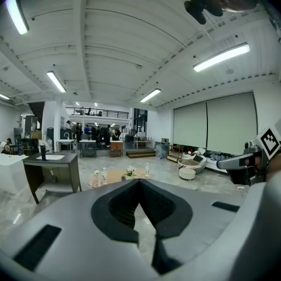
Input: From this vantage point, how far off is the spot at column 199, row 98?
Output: 9 feet
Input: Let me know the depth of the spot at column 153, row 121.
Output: 18 feet
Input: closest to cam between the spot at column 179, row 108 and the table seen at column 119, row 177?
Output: the table seen at column 119, row 177
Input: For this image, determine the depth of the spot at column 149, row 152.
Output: 15 feet
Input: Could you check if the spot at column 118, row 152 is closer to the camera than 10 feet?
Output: no
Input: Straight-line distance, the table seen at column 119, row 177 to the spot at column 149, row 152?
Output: 11 feet
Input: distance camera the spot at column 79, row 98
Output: 10 feet
